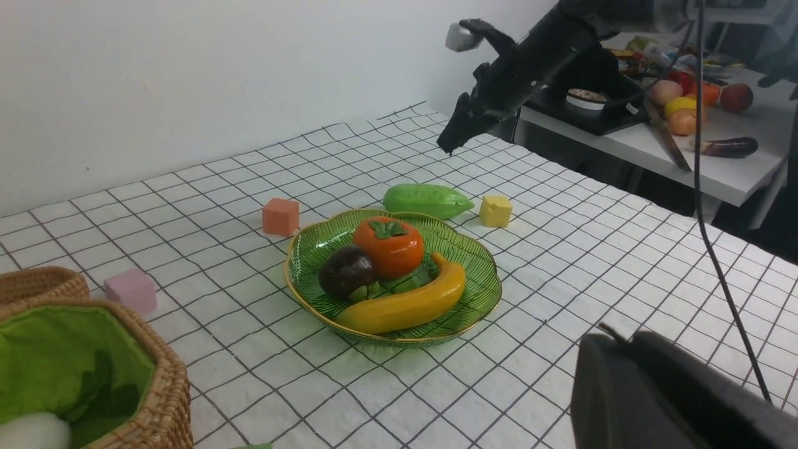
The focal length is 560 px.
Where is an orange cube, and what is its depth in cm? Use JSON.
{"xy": [281, 211], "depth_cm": 71.7}
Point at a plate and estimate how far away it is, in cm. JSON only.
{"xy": [325, 236], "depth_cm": 70.7}
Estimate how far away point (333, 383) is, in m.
0.536
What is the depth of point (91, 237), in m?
0.680
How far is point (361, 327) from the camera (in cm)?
58.1
